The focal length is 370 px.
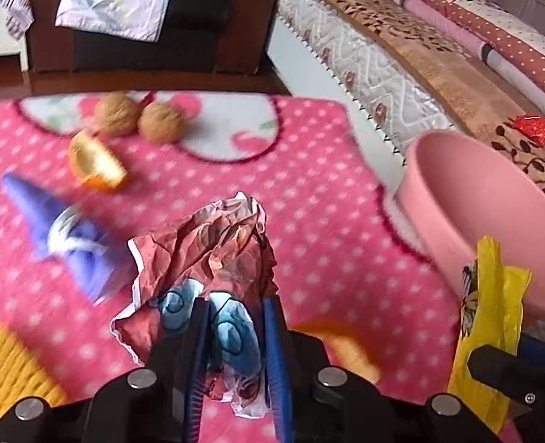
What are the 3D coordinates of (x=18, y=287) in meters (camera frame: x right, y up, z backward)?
(-0.144, -0.039, -0.175)

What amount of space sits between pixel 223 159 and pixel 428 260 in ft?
0.578

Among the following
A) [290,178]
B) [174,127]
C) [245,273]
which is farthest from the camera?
[290,178]

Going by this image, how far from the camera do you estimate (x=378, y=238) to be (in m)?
0.269

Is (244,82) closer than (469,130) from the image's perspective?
No

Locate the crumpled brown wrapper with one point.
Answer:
[205, 251]

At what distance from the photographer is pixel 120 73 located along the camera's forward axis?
4.092ft

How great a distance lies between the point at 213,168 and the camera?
0.281m

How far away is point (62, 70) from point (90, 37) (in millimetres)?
198

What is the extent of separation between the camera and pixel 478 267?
17.0 cm

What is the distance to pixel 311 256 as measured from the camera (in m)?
0.248

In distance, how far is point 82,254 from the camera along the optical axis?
176mm

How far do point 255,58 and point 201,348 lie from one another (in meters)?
1.441

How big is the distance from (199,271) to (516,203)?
406mm

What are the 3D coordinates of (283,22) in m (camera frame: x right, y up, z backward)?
(0.051, 0.724, -1.224)

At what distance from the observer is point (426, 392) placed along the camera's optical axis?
0.196 m

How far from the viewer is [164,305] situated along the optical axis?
0.121 m

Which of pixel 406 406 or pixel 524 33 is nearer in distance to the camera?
pixel 406 406
